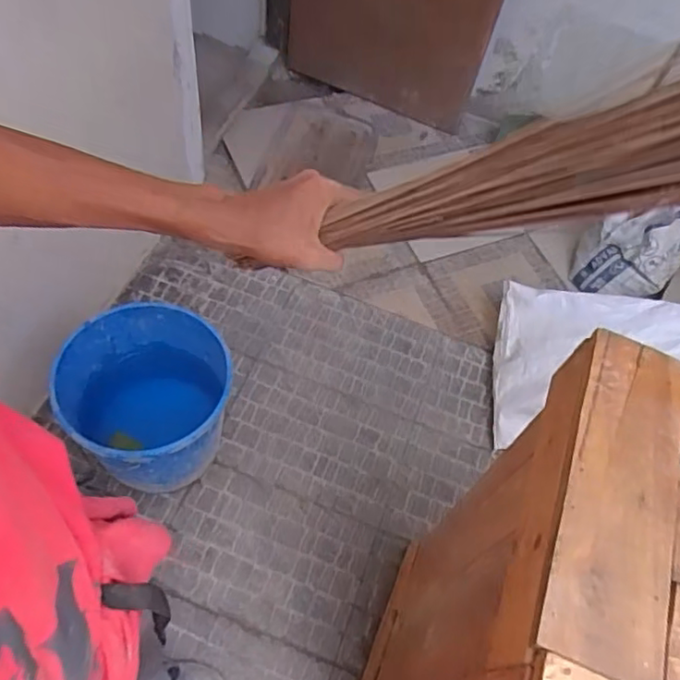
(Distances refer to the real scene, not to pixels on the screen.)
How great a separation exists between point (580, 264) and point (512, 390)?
503mm

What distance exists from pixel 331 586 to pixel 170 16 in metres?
1.350

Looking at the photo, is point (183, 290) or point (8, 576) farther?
point (183, 290)

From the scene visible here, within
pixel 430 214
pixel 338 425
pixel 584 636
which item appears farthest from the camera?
pixel 338 425

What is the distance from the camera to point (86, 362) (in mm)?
1246

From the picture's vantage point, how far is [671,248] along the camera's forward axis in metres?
1.754

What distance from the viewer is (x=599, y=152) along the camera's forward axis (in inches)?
13.79

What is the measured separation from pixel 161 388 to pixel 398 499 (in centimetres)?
62.0

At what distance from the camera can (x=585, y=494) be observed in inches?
21.37

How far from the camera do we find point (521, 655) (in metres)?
0.503

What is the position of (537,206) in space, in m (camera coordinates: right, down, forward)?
(0.125, -0.085, 0.389)

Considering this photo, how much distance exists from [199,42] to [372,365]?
140.5 cm

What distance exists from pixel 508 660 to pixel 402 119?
1834 mm

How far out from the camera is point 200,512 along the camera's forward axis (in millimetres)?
1402

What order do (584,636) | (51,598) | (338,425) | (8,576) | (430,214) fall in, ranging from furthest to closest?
(338,425), (584,636), (430,214), (51,598), (8,576)

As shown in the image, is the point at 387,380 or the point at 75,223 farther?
the point at 387,380

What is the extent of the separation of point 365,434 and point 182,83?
102.0 cm

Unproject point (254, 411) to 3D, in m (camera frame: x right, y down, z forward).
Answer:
(-0.215, 0.180, 1.542)

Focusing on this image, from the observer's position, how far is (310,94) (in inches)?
83.43

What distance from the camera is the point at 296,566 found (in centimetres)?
136.5

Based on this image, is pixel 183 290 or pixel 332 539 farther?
pixel 183 290

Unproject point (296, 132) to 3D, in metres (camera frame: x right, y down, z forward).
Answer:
(-0.147, -0.696, 2.060)

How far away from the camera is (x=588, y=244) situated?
5.916ft
